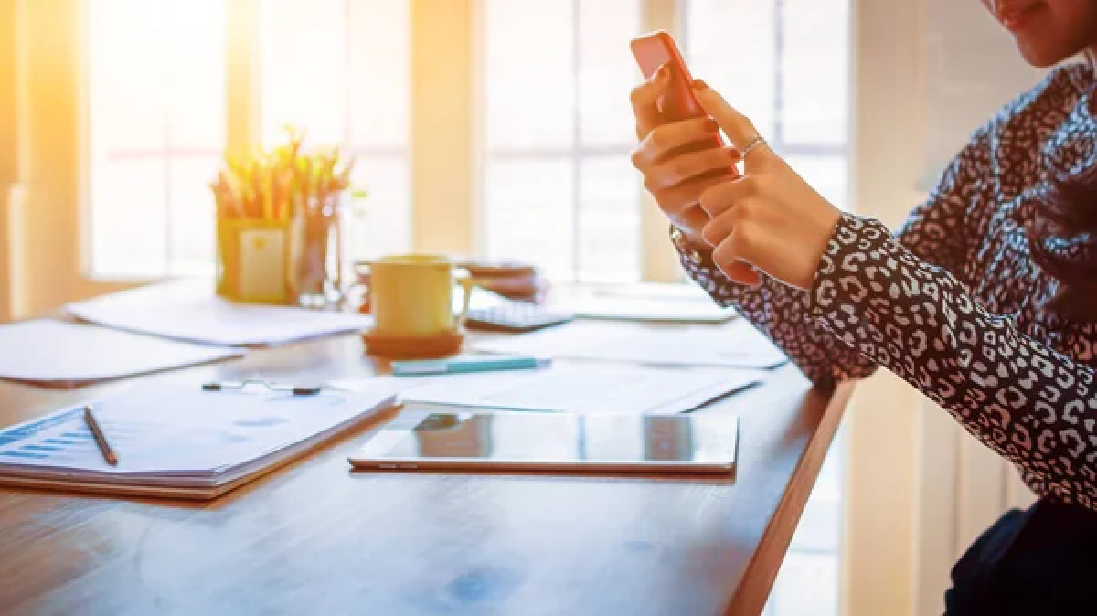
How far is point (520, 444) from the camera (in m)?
0.826
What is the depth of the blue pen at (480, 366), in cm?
119.2
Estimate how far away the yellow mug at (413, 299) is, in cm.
129.8
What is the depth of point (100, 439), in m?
0.794
